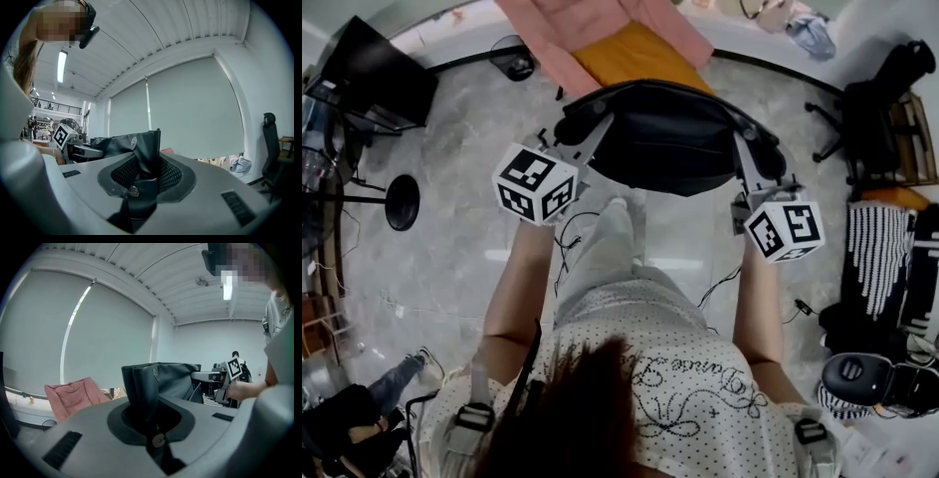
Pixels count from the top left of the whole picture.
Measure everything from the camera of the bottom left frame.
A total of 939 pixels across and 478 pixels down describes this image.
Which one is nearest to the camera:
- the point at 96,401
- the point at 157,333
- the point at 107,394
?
the point at 96,401

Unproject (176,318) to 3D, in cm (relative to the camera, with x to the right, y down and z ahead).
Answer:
(106.2, -157.1, 225.1)

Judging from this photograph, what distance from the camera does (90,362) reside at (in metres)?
0.887

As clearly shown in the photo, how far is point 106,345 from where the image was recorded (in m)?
1.068

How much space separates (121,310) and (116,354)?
91.5 centimetres

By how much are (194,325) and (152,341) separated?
167.7 centimetres

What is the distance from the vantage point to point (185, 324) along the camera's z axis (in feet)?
7.129

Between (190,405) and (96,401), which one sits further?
(96,401)

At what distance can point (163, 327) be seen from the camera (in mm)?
1899

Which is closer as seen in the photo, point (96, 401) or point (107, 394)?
point (96, 401)

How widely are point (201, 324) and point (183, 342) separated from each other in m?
0.912

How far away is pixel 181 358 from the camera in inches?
87.30

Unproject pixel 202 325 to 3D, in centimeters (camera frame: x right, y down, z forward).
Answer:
(186.3, -116.0, 184.0)

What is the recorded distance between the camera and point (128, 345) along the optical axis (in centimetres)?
138.5

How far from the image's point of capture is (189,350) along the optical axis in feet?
6.876

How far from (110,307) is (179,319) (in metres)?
2.331

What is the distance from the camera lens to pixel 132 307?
136.6cm
